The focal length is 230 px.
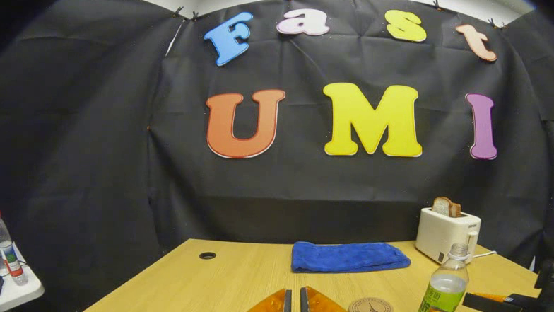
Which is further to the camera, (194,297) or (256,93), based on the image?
(256,93)

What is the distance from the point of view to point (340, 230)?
2.270 feet

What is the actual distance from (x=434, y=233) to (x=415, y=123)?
432 millimetres

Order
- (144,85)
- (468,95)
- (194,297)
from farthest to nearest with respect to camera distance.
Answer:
(144,85), (468,95), (194,297)

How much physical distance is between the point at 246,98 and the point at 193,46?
516 mm

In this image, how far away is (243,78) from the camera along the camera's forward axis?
90.3 centimetres

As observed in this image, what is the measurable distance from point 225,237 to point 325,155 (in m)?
0.500

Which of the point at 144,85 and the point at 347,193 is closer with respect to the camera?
the point at 347,193

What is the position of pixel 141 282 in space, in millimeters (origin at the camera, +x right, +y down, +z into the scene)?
(-348, 327, 399)

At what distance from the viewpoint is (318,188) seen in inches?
28.60

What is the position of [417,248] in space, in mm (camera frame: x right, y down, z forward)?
(467, 325, 576)

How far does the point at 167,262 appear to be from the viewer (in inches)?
21.35

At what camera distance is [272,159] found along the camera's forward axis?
786 mm

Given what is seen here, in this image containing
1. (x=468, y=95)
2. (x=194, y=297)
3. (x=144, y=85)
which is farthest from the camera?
(x=144, y=85)

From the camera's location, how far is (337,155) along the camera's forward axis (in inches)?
29.11

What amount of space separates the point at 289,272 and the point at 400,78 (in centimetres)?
85.7

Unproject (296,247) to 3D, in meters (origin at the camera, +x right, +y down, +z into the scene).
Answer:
(0.058, 0.313, 0.631)

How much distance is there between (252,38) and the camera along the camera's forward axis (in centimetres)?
94.0

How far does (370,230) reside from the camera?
67.2 cm

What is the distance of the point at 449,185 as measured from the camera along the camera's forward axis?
624 mm

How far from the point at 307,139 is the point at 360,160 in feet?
0.653

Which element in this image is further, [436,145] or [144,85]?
[144,85]

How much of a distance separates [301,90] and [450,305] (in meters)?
0.835
